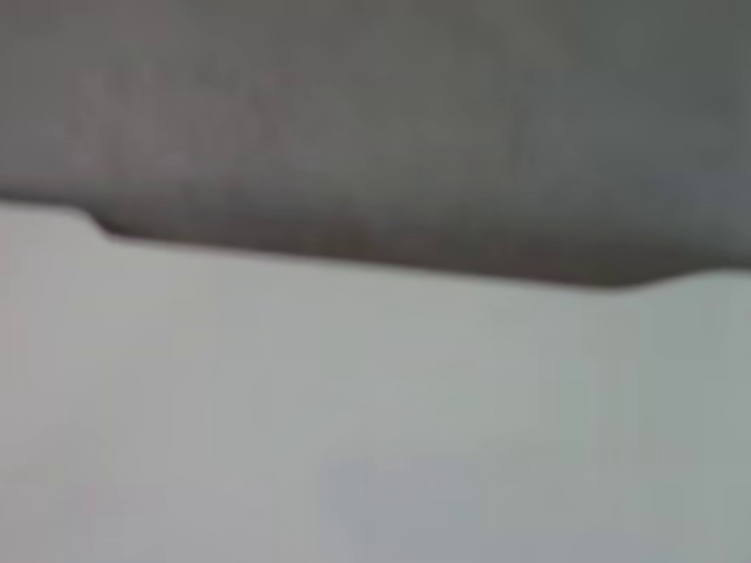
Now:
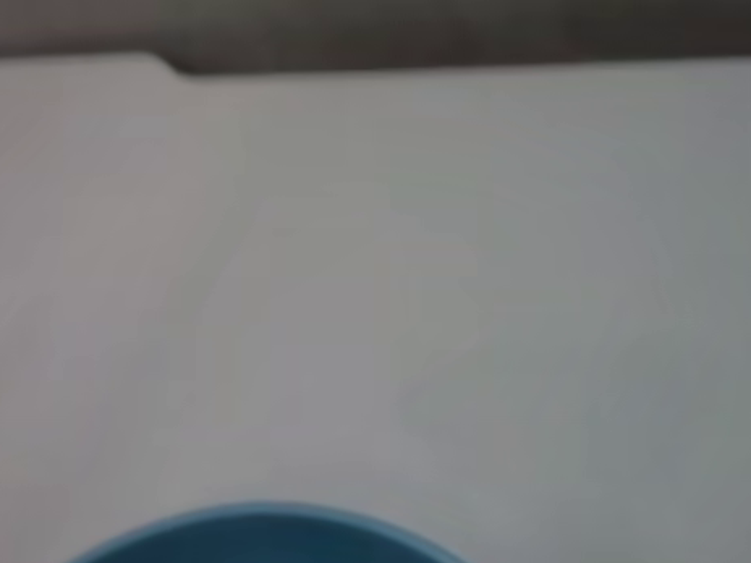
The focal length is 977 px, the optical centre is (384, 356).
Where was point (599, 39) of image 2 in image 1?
[481, 260]
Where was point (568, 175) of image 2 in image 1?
[435, 389]
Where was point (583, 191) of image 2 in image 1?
[445, 405]
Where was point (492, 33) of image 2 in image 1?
[391, 245]
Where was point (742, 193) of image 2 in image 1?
[575, 421]
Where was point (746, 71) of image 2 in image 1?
[592, 313]
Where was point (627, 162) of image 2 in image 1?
[485, 382]
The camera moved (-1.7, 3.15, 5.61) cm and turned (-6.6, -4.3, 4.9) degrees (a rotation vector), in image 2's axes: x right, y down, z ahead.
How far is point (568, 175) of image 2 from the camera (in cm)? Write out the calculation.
Same point in image 1: (435, 389)
Lens distortion: small
With the camera's turn undone = (435, 389) rotated by (6.6, 4.3, -4.9) degrees = (507, 268)
Shift in y = 268 - 175 = 93 px
Pixels from centre = 268 - 356 = -88 px
Depth = (focal length * move down - pixels from centre * move ahead) / shift = (977 * 3.15 - (-88) * 5.61) / 93 = (3077.55 - (-493.68)) / 93 = 3571.23 / 93 = 38.4 cm
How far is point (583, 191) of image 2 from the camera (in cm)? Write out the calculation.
Same point in image 1: (445, 405)
Lens distortion: small
With the camera's turn undone = (445, 405) rotated by (6.6, 4.3, -4.9) degrees = (518, 284)
Shift in y = 284 - 191 = 93 px
Pixels from centre = 284 - 356 = -72 px
Depth = (focal length * move down - pixels from centre * move ahead) / shift = (977 * 3.15 - (-72) * 5.61) / 93 = (3077.55 - (-403.92)) / 93 = 3481.47 / 93 = 37.4 cm
